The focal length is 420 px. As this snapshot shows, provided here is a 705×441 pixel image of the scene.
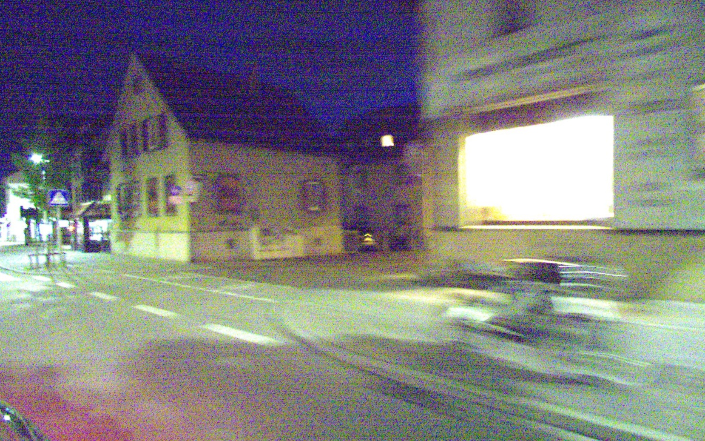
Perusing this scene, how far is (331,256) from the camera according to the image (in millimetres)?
23132

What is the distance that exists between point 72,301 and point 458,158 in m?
8.94

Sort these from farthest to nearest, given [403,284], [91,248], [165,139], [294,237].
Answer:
[91,248]
[294,237]
[165,139]
[403,284]

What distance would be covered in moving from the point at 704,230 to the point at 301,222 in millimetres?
17494

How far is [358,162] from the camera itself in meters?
33.9

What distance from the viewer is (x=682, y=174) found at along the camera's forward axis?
645 cm

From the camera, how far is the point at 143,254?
20.7 meters

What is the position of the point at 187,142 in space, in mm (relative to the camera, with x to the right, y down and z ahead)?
(-6776, -3118, 17694)

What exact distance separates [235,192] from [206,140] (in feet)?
8.46

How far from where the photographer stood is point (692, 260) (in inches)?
251

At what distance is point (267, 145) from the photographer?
20.0 meters

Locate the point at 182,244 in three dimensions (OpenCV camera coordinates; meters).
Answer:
(-7.07, 1.00, 17.93)

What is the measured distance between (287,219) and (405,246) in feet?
40.1

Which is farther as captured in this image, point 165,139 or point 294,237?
point 294,237

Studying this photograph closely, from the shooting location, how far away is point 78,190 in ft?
147

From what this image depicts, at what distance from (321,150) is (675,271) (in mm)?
18074

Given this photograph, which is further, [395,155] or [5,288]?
[395,155]

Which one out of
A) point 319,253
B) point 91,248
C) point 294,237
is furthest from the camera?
point 91,248

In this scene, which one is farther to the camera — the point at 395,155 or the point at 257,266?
the point at 395,155

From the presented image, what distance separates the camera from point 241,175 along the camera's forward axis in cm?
1942

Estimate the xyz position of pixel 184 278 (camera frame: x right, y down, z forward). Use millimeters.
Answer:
(-5222, 1758, 13429)

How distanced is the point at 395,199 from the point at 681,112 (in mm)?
25076

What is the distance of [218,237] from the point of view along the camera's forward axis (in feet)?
60.6
